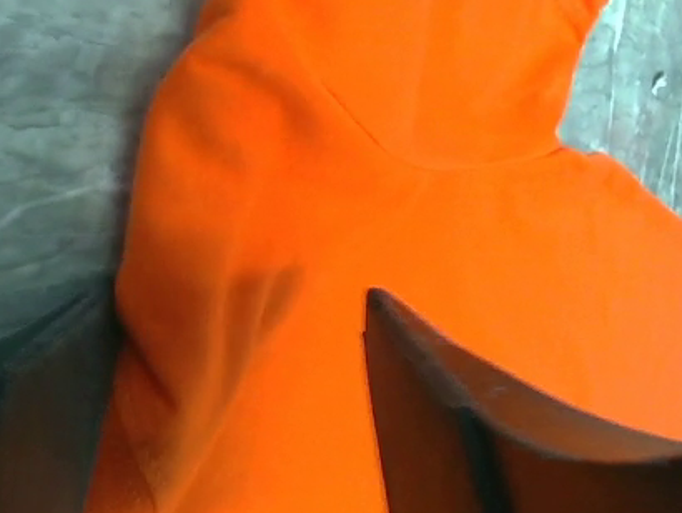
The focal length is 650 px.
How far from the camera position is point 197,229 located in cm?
13.9

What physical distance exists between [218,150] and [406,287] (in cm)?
10.4

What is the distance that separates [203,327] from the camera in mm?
145

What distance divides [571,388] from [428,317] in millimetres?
137

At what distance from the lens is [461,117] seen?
232 mm

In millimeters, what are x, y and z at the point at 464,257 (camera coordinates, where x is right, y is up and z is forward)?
(46, 0, 251)

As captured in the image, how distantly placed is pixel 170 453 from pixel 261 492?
4.7 cm

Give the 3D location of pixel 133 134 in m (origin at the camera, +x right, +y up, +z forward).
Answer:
(-0.048, 0.029, 0.147)

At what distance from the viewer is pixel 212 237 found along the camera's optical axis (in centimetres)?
14.1

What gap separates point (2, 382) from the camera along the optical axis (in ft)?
0.28

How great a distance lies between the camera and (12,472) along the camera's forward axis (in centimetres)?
8.4

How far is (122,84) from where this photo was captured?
0.468 feet

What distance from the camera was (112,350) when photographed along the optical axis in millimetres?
138

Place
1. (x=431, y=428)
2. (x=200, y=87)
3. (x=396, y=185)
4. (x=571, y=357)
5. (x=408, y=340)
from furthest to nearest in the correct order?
(x=571, y=357) → (x=396, y=185) → (x=200, y=87) → (x=408, y=340) → (x=431, y=428)

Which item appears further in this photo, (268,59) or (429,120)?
(429,120)

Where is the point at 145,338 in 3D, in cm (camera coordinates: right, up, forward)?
(-4.4, -1.8, 14.3)

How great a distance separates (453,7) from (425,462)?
0.17 meters

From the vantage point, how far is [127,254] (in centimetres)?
14.0

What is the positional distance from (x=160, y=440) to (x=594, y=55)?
26.4 cm

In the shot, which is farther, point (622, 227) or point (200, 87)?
point (622, 227)

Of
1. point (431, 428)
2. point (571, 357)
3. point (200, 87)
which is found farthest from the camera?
point (571, 357)

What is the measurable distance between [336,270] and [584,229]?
6.90 inches

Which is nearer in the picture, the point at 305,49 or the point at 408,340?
the point at 408,340
